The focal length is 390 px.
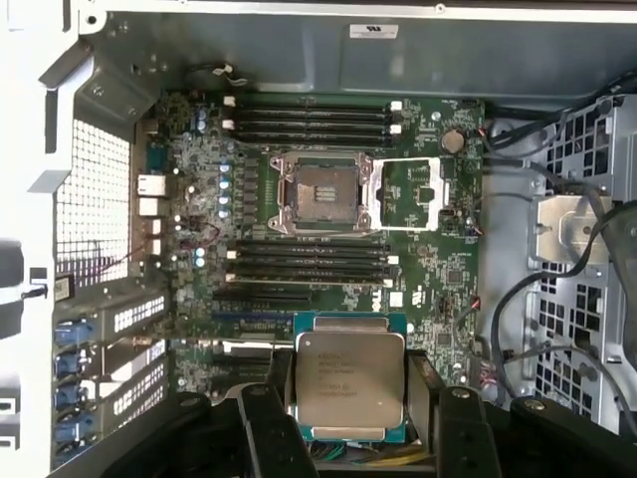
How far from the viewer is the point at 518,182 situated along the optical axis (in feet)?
1.24

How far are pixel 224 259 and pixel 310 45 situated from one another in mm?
195

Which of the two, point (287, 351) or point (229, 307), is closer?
point (287, 351)

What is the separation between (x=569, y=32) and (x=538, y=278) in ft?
0.66

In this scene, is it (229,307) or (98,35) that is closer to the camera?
(98,35)

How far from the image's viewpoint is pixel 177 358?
37.0 centimetres

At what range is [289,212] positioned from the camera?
361 millimetres

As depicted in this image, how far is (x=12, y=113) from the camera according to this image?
38.4 cm

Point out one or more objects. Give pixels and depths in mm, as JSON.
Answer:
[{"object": "green circuit board", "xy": [438, 270], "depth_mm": 366}]

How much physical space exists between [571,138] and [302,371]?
317 millimetres

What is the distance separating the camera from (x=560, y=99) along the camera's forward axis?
0.35 metres

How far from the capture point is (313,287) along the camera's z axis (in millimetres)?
365

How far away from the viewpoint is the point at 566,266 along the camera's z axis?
32.7cm

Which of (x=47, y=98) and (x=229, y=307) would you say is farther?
(x=229, y=307)

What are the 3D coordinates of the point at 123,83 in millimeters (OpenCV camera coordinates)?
(-132, -109, 264)

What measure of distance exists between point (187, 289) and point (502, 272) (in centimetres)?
30.1

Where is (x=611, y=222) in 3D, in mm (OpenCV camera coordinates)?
(192, -14, 256)

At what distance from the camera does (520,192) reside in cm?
37.8
